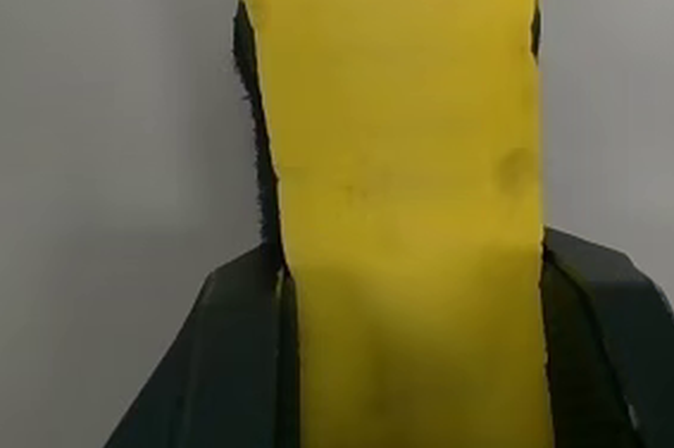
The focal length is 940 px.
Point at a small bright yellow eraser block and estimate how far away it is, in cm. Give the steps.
Location: (389, 8)
Endpoints: (282, 219), (539, 205)
Apparent size = √((539 - 282)² + (219 - 205)²) = 257 px
Real size ≈ 2.5 cm
Distance from the camera = focal length × real size / apparent size = 940 × 2.5 / 257 = 9.1 cm
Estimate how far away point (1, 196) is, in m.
0.110
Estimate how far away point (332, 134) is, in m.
0.090
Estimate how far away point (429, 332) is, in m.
0.087
